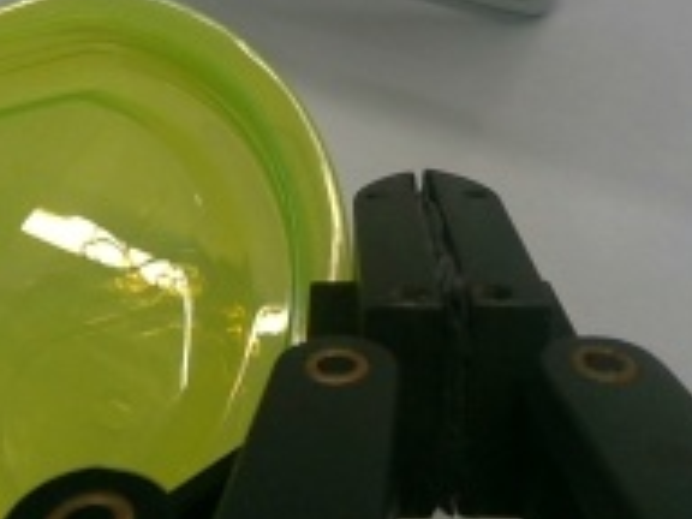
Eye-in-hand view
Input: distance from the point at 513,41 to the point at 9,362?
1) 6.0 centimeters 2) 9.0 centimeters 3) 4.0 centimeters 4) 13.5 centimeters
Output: 4
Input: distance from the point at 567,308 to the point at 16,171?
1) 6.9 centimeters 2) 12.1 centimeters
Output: 2
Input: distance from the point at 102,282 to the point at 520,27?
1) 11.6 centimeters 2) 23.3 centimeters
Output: 1
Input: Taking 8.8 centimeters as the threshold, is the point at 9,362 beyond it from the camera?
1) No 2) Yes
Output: 2
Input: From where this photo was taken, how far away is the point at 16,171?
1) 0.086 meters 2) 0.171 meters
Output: 2
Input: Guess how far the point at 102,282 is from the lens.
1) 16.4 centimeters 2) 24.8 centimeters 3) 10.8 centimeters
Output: 1
